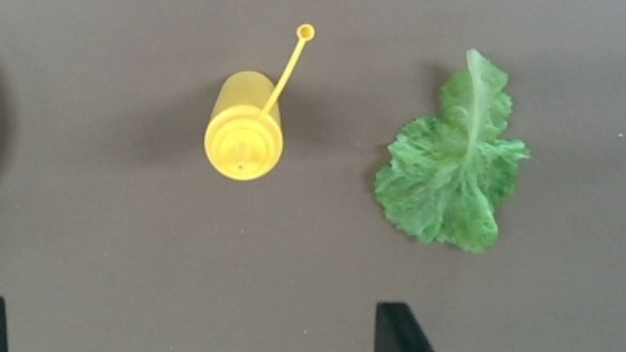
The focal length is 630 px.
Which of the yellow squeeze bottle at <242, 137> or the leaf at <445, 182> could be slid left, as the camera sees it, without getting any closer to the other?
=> the yellow squeeze bottle
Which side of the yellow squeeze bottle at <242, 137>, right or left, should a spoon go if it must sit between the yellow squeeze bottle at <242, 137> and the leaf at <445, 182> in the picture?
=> right
